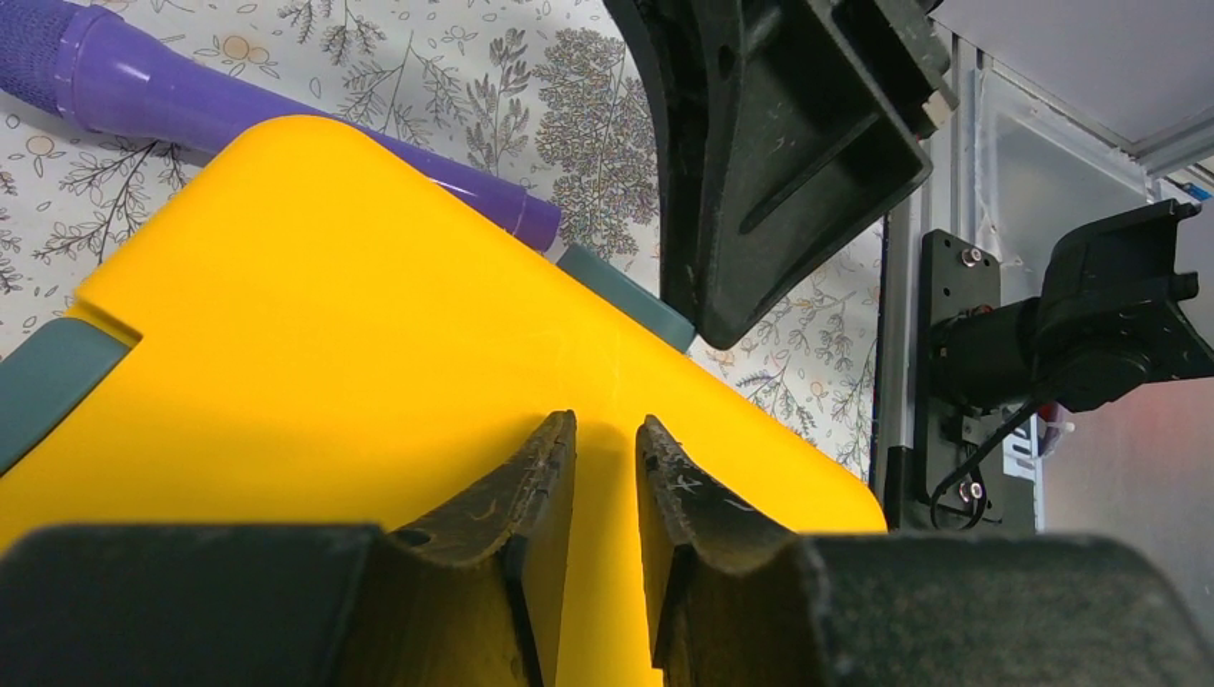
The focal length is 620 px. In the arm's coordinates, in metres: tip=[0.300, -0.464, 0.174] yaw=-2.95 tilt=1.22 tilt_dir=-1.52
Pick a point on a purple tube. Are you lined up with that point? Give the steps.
Purple tube: at (132, 92)
Going straight down, the gripper lands at: (592, 431)
Gap right in the image ≈ -0.156 m
Gap up in the image ≈ 0.142 m
Image right, in the arm's axes = (cos(yaw), sin(yaw)) = (cos(-2.95), sin(-2.95)) = (-0.982, -0.190)
Image up, in the arm's axes = (-sin(yaw), cos(yaw)) = (0.190, -0.982)
Move = gap right * image right + gap up * image up = -0.156 * (-0.982, -0.190) + 0.142 * (0.190, -0.982) = (0.180, -0.110) m
New position = tip + move = (0.300, -0.464) + (0.180, -0.110) = (0.480, -0.574) m
Length of the move = sqrt(0.180^2 + (-0.110)^2) = 0.211 m
Lined up (within 0.02 m)? 0.211 >= 0.02, so no
